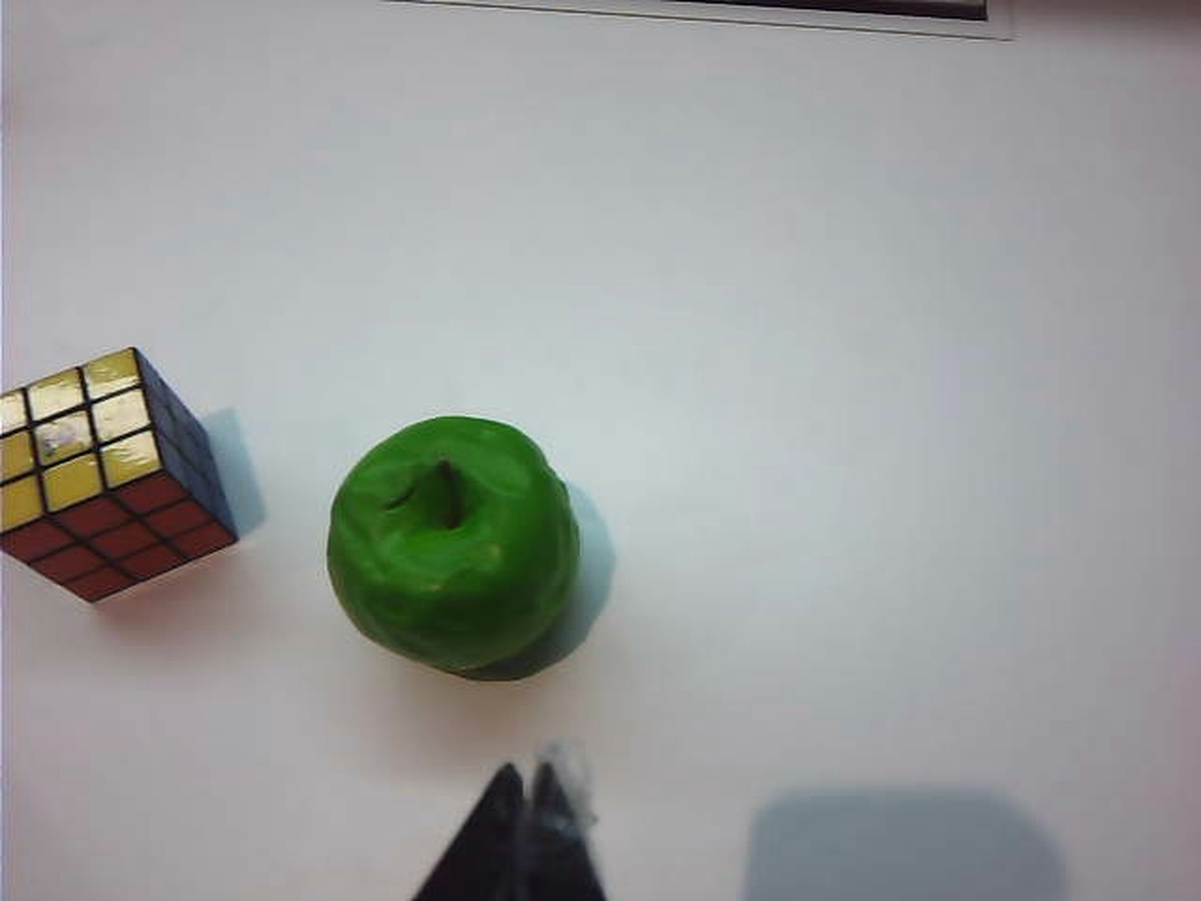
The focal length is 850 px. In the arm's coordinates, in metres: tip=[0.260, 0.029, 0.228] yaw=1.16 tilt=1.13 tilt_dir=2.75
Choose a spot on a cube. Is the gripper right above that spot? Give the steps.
Cube: at (115, 498)
Going straight down, the gripper lands: below the picture
Gap right in the picture ~ -0.161 m
Gap up in the picture ~ 0.115 m
Picture right, in the arm's axes = (cos(yaw), sin(yaw)) = (cos(1.16), sin(1.16)) = (0.399, 0.917)
Picture up, in the arm's axes = (-sin(yaw), cos(yaw)) = (-0.917, 0.399)
Move = gap right * picture right + gap up * picture up = -0.161 * (0.399, 0.917) + 0.115 * (-0.917, 0.399) = (-0.170, -0.102) m
Goal = tip + move = (0.260, 0.029) + (-0.170, -0.102) = (0.090, -0.073) m
Length of the move = sqrt((-0.170)**2 + (-0.102)**2) = 0.198 m
Lined up (within 0.02 m)? 0.198 >= 0.02, so no
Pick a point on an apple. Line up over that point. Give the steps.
Apple: at (453, 552)
Going straight down, the gripper lands: below the picture
Gap right in the picture ~ -0.044 m
Gap up in the picture ~ 0.089 m
Picture right, in the arm's axes = (cos(yaw), sin(yaw)) = (cos(1.16), sin(1.16)) = (0.399, 0.917)
Picture up, in the arm's axes = (-sin(yaw), cos(yaw)) = (-0.917, 0.399)
Move = gap right * picture right + gap up * picture up = -0.044 * (0.399, 0.917) + 0.089 * (-0.917, 0.399) = (-0.099, -0.005) m
Goal = tip + move = (0.260, 0.029) + (-0.099, -0.005) = (0.161, 0.024) m
Length of the move = sqrt((-0.099)**2 + (-0.005)**2) = 0.099 m
Lined up before the move (within 0.02 m)? 0.099 >= 0.02, so no
